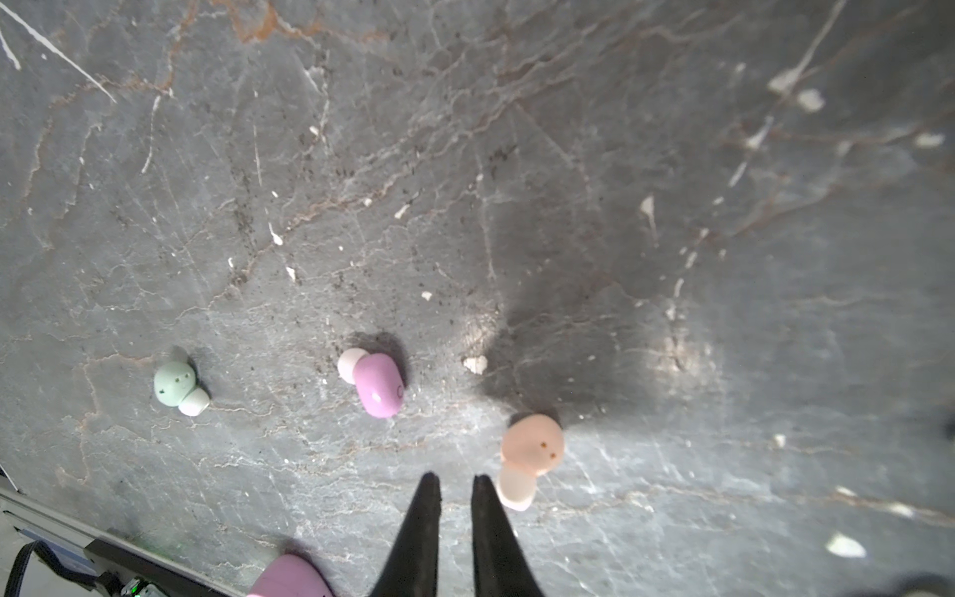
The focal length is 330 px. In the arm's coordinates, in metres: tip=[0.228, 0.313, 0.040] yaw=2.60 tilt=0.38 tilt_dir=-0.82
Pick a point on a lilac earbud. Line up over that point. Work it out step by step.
Lilac earbud: at (369, 371)
Going straight down, the gripper lands at: (482, 421)
Offset right in the image ≈ -0.037 m
Offset up in the image ≈ 0.019 m
Image right, in the arm's axes = (cos(yaw), sin(yaw)) = (cos(2.60), sin(2.60)) = (-0.857, 0.516)
Image up, in the arm's axes = (-sin(yaw), cos(yaw)) = (-0.516, -0.857)
Move = offset right · image right + offset up · image up = -0.037 · (-0.857, 0.516) + 0.019 · (-0.516, -0.857) = (0.022, -0.035) m
New position = tip + move = (0.228, 0.313) + (0.022, -0.035) = (0.250, 0.278) m
Distance to move = √(0.022² + (-0.035)²) = 0.041 m
Lined up before moving (within 0.02 m)? 0.041 ≥ 0.02, so no
